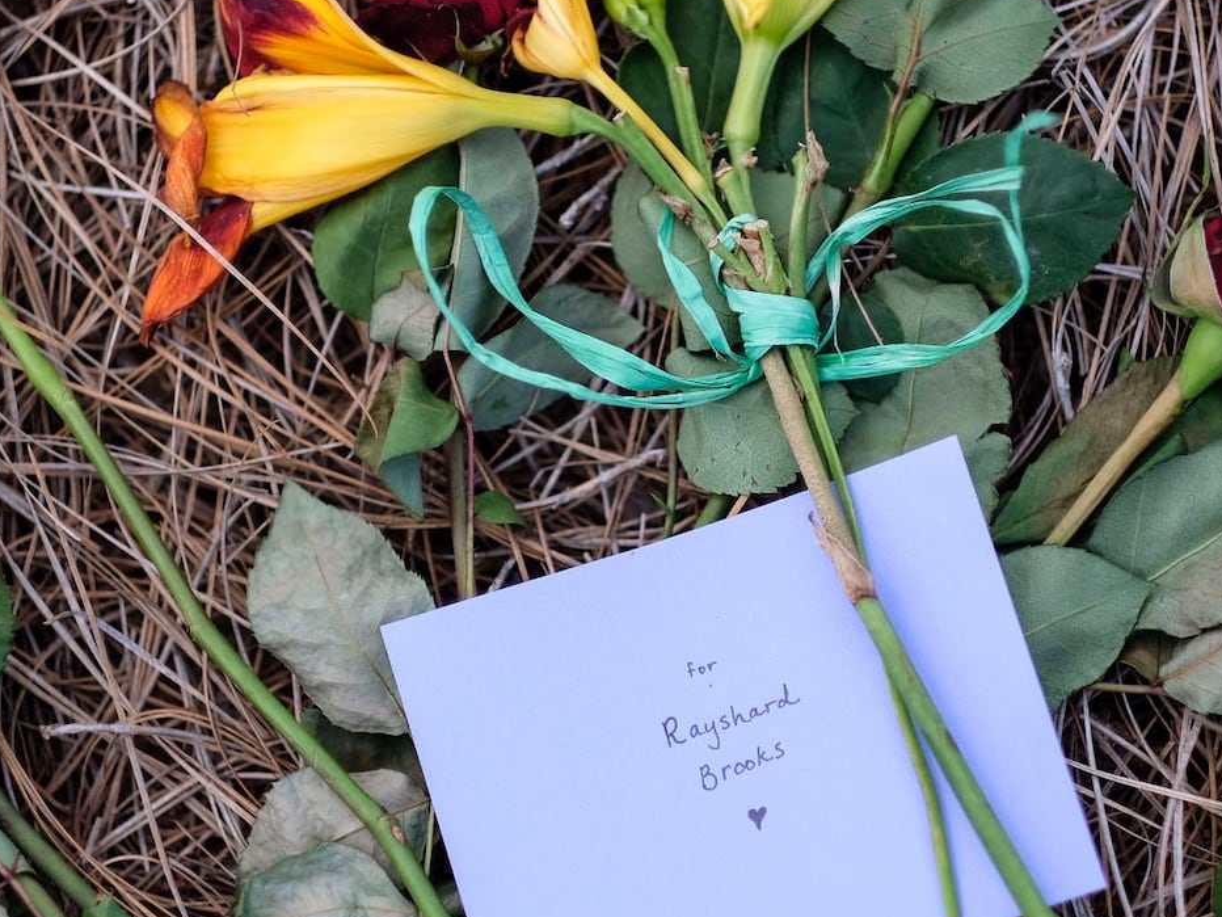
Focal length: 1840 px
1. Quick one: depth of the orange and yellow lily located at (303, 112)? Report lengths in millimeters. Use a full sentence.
The depth at the orange and yellow lily located at (303, 112) is 429 mm.
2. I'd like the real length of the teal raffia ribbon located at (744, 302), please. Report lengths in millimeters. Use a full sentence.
The span of the teal raffia ribbon located at (744, 302) along its longest direction is 135 mm.
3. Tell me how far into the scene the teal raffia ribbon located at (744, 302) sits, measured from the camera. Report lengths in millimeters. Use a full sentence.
From the viewpoint of this photo, the teal raffia ribbon located at (744, 302) is 419 mm away.
